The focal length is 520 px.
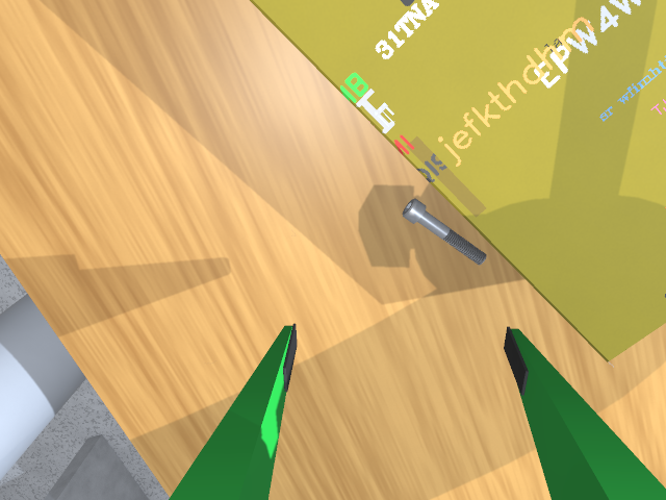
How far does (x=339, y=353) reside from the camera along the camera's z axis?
253 millimetres

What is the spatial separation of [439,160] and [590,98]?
43 mm

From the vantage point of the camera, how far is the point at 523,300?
0.760ft

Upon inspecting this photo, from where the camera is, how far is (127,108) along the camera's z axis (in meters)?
0.214

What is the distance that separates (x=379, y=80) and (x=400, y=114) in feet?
0.034

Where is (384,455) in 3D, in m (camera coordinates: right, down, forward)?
(0.028, 0.111, 0.277)

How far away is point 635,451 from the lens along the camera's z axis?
0.261 m

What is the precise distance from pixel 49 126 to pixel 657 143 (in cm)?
22.3

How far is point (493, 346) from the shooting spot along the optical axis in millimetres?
243

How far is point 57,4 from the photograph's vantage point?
0.657 feet

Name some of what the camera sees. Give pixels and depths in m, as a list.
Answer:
- bolt (441, 230): 0.214 m

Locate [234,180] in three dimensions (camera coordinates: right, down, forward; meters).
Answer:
(-0.041, -0.029, 0.222)

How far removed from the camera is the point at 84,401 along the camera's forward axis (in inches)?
53.16

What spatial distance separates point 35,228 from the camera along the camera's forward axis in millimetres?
240

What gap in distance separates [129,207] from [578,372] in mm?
223
